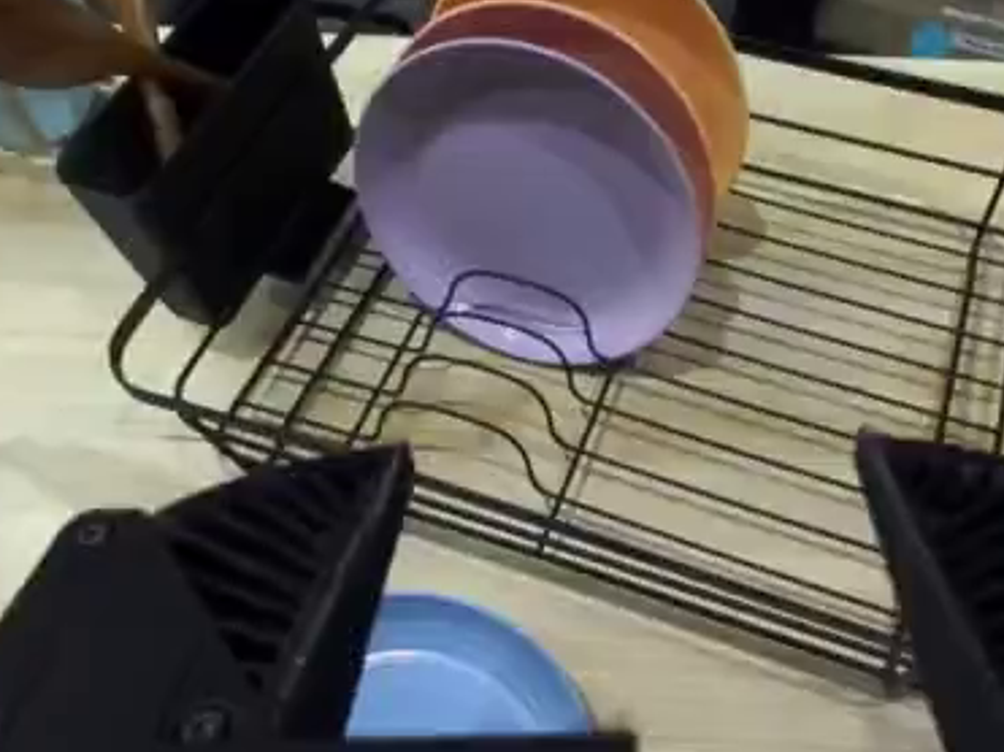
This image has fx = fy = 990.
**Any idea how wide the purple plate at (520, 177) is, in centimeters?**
Just about 17.4 centimeters.

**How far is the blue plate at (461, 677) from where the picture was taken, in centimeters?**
That's 43.7 centimeters.

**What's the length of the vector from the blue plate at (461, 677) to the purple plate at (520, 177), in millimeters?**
Approximately 236 millimeters.

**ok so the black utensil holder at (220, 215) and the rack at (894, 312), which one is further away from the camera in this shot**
The rack.

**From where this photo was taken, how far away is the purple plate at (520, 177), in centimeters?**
Around 48.4 centimeters.

